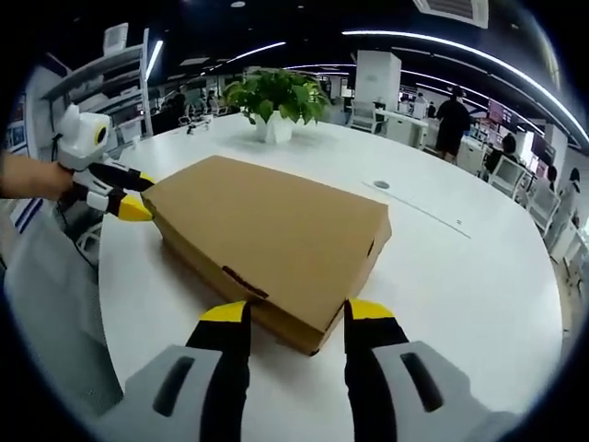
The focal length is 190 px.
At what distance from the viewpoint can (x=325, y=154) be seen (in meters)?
0.598

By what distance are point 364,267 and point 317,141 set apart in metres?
0.680

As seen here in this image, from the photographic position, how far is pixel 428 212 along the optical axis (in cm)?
34.5

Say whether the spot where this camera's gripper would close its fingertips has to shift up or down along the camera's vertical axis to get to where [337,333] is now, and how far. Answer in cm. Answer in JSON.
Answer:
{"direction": "down", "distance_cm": 6.3}

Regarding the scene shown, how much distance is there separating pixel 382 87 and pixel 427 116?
148.5 centimetres

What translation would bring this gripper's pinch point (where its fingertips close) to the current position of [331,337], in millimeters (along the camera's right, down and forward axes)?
(25, 65, 38)

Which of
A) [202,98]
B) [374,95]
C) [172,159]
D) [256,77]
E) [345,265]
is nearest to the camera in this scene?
[345,265]

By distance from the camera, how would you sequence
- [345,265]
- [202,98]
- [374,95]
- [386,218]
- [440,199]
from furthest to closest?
[202,98]
[374,95]
[440,199]
[386,218]
[345,265]

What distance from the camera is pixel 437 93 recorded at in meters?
3.887

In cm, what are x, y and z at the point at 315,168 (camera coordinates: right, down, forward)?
(5.3, -12.7, 49.6)

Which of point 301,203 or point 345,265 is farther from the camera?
point 301,203

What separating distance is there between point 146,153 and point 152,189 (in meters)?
0.836

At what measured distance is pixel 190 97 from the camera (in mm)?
4566

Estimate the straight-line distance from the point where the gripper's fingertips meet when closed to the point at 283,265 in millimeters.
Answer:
30

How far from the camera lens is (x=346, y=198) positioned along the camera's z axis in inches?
7.40

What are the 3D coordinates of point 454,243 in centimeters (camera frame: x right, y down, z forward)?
(29.4, 4.8, 26.7)

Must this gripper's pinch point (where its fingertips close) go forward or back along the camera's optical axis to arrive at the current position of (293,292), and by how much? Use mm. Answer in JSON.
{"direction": "back", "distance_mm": 18}

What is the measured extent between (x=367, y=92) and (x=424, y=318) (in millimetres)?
5790

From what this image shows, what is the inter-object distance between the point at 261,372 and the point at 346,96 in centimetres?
622.0

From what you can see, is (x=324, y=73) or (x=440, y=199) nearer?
(x=440, y=199)

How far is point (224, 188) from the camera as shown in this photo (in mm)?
213

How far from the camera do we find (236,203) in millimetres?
186

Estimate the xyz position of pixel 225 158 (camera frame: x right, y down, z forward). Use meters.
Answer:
(-0.112, -0.094, 0.286)

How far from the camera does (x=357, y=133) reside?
3.012ft

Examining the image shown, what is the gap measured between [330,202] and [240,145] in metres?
0.607

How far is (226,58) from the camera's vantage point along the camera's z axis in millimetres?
4543

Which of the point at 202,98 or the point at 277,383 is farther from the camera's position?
the point at 202,98
